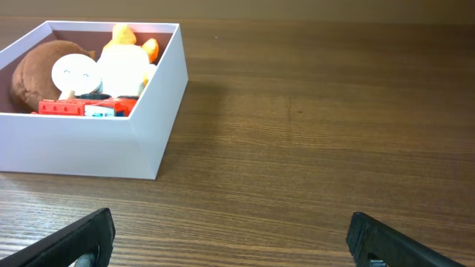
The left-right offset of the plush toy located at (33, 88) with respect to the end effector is 22.7 centimeters left.
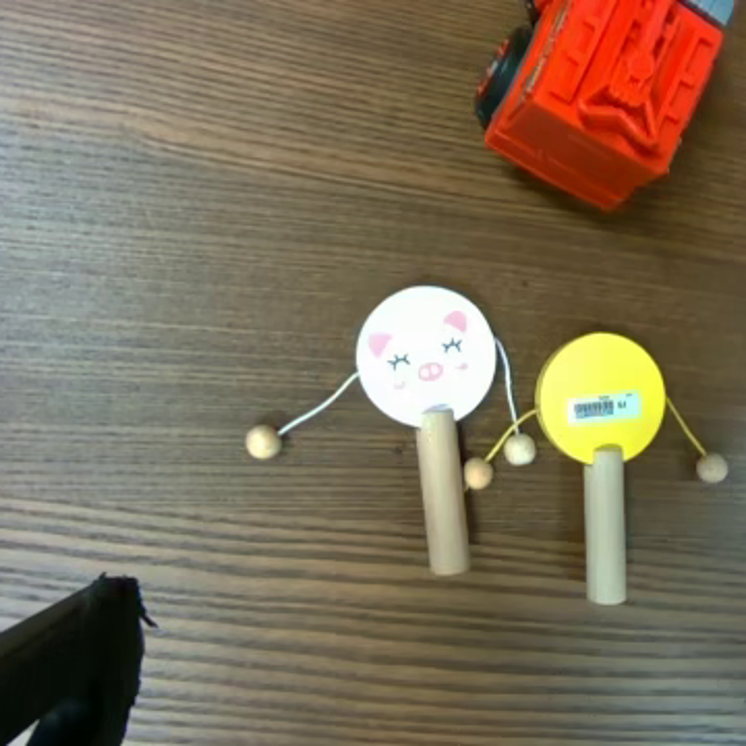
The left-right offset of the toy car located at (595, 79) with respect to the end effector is 3.5 centimeters right.
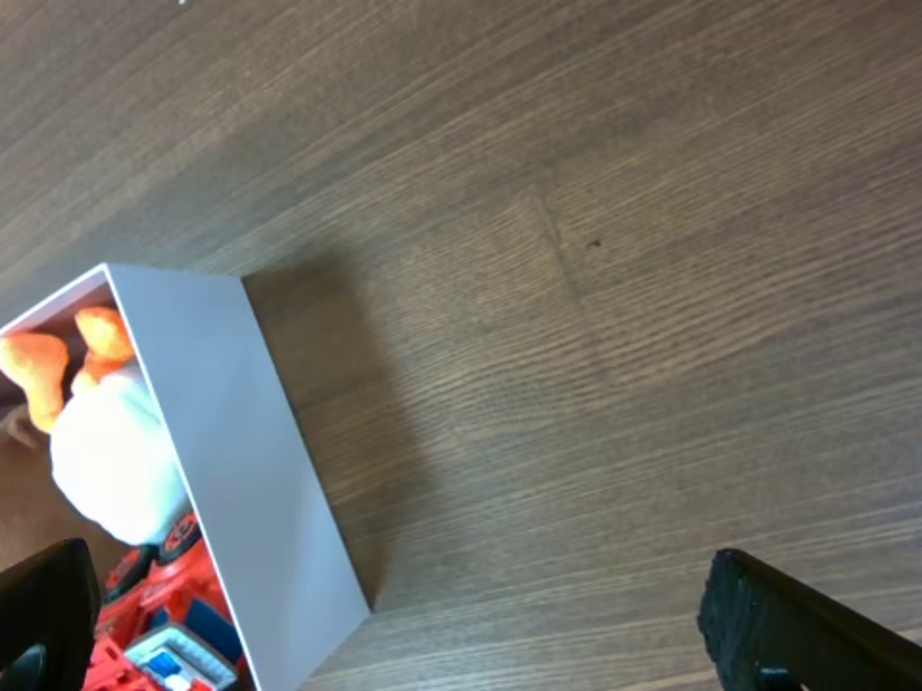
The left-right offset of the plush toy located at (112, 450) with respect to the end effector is 13.7 centimeters left.
